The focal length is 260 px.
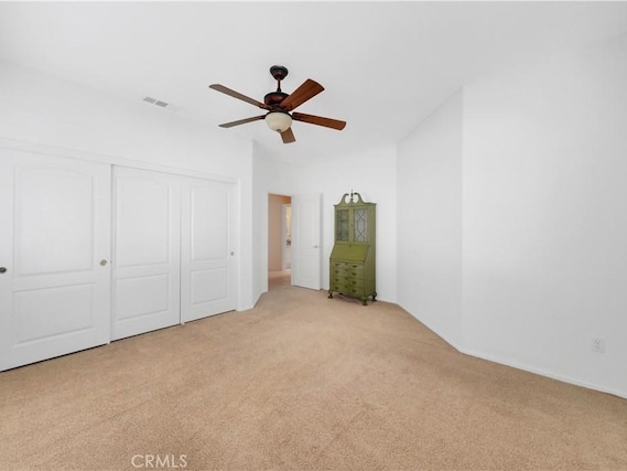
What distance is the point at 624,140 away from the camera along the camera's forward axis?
1975mm

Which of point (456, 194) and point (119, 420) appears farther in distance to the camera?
point (456, 194)

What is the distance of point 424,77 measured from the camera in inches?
101

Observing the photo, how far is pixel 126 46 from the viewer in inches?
85.3

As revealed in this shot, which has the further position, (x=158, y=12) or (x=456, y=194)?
(x=456, y=194)

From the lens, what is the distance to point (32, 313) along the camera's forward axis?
2513 millimetres

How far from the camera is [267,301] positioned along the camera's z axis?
184 inches

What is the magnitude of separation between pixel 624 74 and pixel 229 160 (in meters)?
4.16

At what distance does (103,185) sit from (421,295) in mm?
4126

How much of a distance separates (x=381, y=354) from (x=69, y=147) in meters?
3.78

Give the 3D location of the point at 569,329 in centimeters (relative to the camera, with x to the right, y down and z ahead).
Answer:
(218, 80, 218)

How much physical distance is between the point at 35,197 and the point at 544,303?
15.7ft

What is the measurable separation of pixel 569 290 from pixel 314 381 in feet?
7.55

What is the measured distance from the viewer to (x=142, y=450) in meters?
1.53

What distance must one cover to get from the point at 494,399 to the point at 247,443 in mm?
1792

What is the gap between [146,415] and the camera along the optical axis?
1817mm

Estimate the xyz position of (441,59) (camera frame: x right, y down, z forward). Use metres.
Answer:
(1.13, -1.56, 2.29)

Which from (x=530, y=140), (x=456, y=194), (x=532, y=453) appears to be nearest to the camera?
(x=532, y=453)

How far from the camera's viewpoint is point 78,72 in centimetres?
251

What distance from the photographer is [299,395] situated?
6.60 feet

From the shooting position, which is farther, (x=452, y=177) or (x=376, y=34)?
(x=452, y=177)

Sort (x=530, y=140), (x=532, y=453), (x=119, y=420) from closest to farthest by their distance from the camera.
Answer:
(x=532, y=453)
(x=119, y=420)
(x=530, y=140)

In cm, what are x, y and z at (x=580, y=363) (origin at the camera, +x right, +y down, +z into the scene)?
(223, 107, 213)
